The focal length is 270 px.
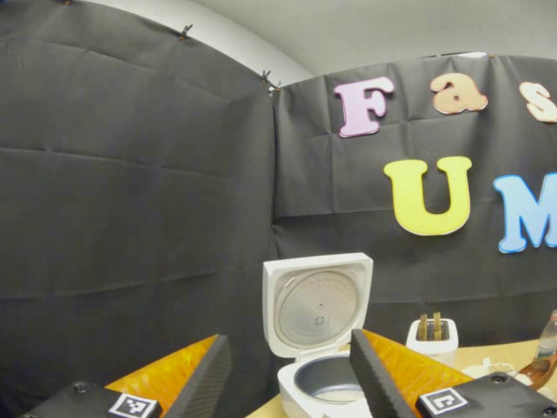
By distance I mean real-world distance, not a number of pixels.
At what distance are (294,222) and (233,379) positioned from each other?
34.62 inches

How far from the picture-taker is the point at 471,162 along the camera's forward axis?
0.83 meters

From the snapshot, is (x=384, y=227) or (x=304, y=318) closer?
(x=304, y=318)

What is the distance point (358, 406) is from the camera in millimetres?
316

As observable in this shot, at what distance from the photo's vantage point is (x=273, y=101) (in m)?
1.55

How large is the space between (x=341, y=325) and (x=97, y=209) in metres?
0.76

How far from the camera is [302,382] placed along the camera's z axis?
48.4cm

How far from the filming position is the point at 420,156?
970 millimetres

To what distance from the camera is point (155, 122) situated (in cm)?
84.5

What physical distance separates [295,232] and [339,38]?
2.83 metres

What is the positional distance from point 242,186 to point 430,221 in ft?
2.70

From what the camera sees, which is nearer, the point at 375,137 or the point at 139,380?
the point at 139,380

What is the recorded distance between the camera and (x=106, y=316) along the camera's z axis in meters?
0.61

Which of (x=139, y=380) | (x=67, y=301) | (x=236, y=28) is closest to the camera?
(x=139, y=380)

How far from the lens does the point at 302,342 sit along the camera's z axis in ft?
1.86

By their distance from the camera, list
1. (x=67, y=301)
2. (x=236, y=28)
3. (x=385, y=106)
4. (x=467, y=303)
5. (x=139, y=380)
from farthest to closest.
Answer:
(x=236, y=28), (x=385, y=106), (x=467, y=303), (x=67, y=301), (x=139, y=380)

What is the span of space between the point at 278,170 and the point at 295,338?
1.03 metres

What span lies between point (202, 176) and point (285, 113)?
2.456 ft

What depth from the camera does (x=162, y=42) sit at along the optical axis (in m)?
0.86

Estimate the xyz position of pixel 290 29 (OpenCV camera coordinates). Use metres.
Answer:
(0.137, -2.432, 2.487)

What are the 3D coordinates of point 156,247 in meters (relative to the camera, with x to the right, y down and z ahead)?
(-0.405, 0.142, 0.812)

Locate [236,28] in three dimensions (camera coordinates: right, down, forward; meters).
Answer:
(-0.498, -2.384, 2.391)

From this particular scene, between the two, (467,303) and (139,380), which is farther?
(467,303)
